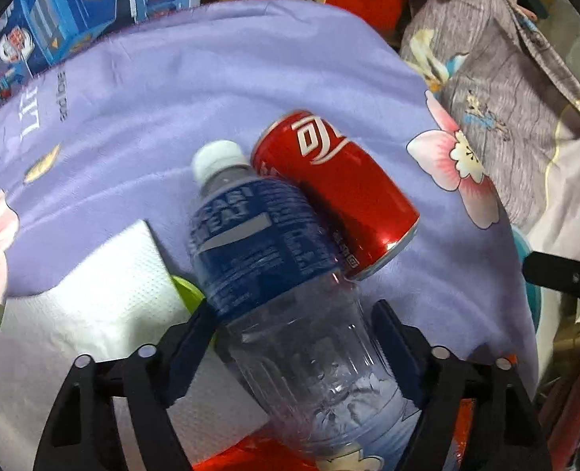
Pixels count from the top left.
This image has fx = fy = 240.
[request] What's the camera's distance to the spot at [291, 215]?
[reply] Around 0.093 metres.
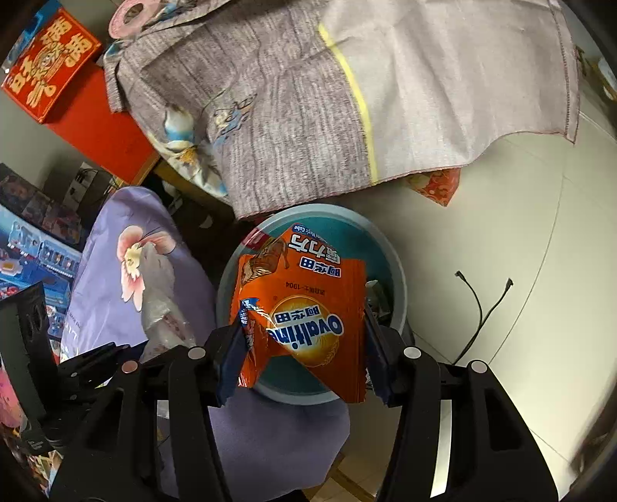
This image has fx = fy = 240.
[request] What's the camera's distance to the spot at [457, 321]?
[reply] Around 0.504 metres.
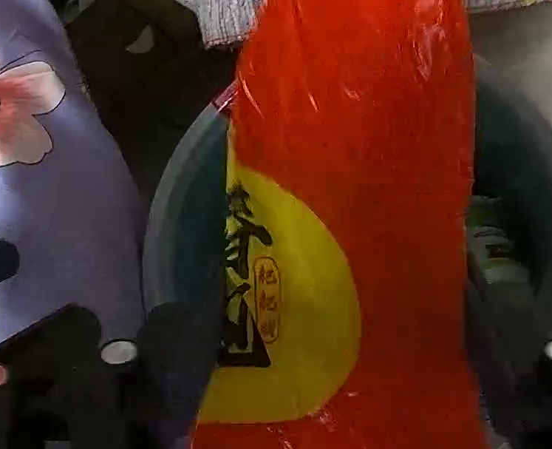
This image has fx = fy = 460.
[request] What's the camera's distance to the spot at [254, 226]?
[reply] Around 0.115 metres.
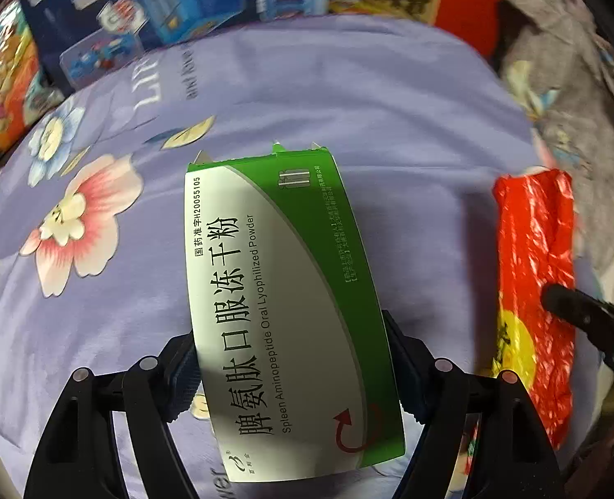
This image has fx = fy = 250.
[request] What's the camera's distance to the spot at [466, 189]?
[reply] Around 0.187 metres.
